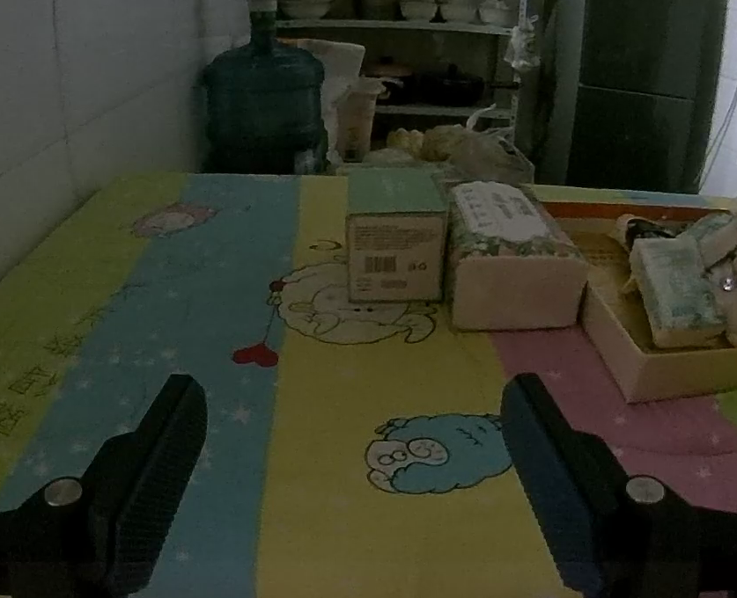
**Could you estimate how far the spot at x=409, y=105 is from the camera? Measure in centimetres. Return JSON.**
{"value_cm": 200}

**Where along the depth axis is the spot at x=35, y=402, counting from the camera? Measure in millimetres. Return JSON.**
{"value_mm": 262}

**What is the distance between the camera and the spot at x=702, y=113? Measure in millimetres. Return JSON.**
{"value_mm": 1906}

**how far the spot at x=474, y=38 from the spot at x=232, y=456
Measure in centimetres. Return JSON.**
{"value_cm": 222}

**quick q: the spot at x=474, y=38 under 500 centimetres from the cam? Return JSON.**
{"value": true}

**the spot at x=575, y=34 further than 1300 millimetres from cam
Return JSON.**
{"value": true}

